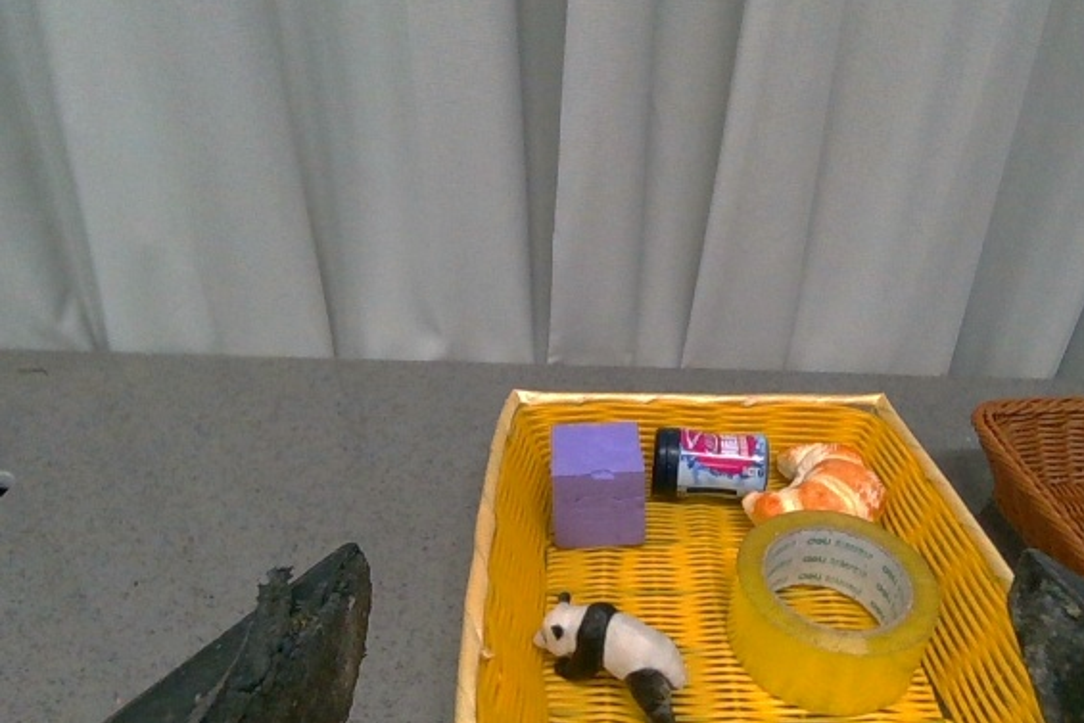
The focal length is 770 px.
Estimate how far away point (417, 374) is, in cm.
68.8
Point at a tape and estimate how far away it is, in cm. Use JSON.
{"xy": [825, 670], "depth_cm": 38.4}
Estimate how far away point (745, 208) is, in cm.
62.5
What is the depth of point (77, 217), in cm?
63.8
